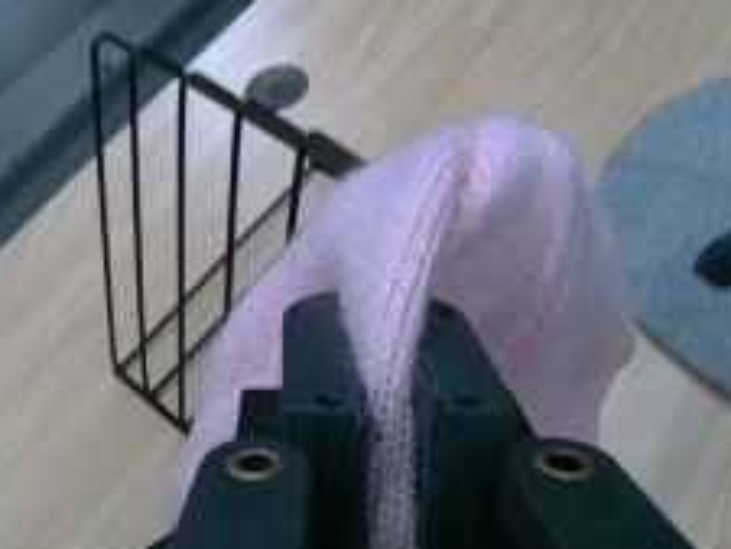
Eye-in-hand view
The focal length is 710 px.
Give me the depth of point (34, 446). Reply in plain English.
Answer: The camera is separated from point (34, 446) by 38.9cm.
Checking: how far is point (518, 242) from my camera right now? Reply in plain English.
Answer: In camera coordinates, point (518, 242) has a depth of 12.5cm.
Let me know the depth of point (297, 118). Reply in plain English.
Answer: The image puts point (297, 118) at a depth of 50.6cm.
What's the z-distance of point (63, 212) from the camera? Reply in plain English.
Answer: Measured from the camera, point (63, 212) is 49.0cm away.
For point (141, 508) and point (329, 479), which is farther from the camera? Reply in plain English.
Answer: Between point (141, 508) and point (329, 479), the more distant from the lens is point (141, 508).
